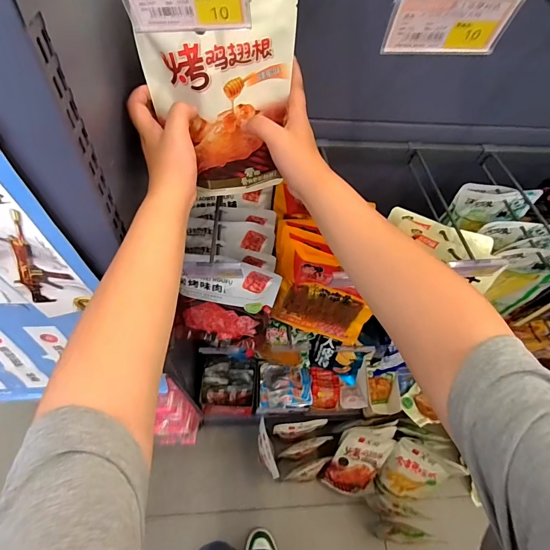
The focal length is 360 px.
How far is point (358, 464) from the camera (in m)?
1.128
